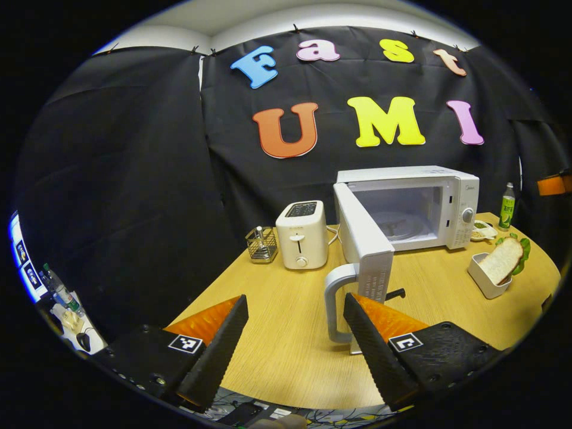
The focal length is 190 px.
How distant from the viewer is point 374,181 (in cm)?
40.6

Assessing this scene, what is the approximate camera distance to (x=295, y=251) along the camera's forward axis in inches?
18.58

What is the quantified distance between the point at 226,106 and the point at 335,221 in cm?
85.3

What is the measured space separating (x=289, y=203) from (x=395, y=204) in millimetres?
460

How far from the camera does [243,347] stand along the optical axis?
0.851ft

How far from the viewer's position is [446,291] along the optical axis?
0.888 feet

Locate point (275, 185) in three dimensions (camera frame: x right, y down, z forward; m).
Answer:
(-0.048, -0.149, 0.854)

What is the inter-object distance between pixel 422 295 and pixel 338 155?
695 mm

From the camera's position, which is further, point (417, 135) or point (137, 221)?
point (417, 135)

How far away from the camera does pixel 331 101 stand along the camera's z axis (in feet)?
2.33

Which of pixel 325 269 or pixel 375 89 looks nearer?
pixel 325 269

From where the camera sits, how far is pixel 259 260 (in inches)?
21.96

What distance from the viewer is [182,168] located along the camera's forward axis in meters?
0.71

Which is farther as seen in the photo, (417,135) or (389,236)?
(417,135)

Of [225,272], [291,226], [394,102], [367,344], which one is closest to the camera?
[367,344]

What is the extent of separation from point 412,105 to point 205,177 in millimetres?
1068

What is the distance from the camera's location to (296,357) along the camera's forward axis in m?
0.23

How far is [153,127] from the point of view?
57.2 centimetres

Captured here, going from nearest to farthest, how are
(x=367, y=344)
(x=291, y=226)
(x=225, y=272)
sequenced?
(x=367, y=344) → (x=291, y=226) → (x=225, y=272)

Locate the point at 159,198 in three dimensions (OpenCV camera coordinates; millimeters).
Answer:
(-511, -75, 640)

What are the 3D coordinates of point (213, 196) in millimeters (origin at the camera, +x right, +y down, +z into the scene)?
(-343, -97, 842)

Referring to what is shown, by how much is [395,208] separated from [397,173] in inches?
7.27

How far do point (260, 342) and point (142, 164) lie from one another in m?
0.77
